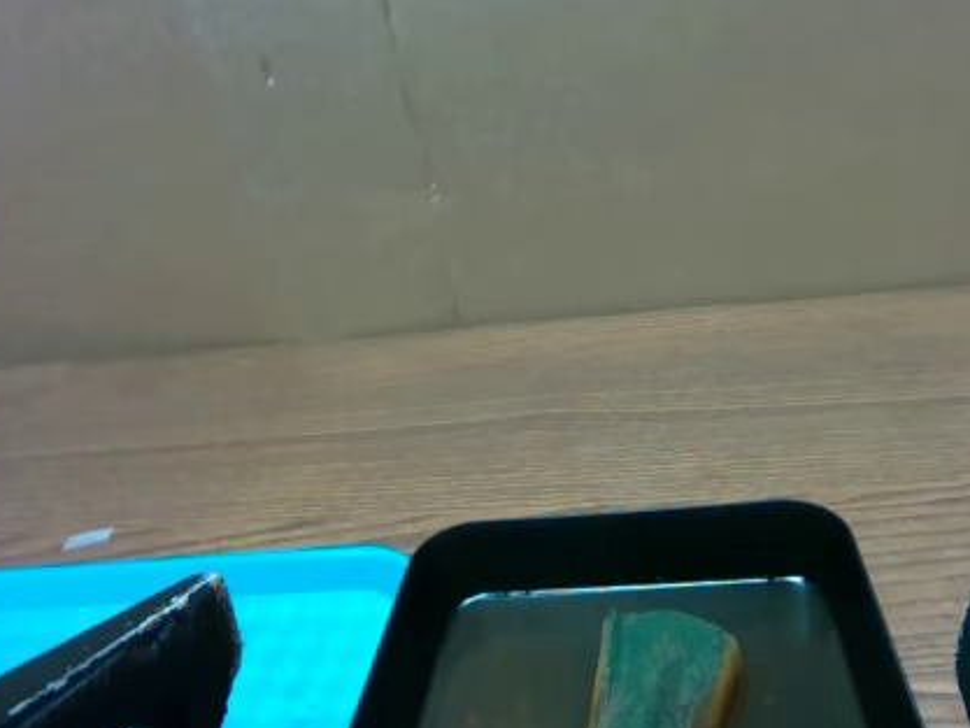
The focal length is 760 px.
Q: Give the sideways, vertical and forward/back distances from the fingertips to the sponge at (671, 657). In metres, please.
A: 0.029 right, then 0.157 down, then 0.138 forward
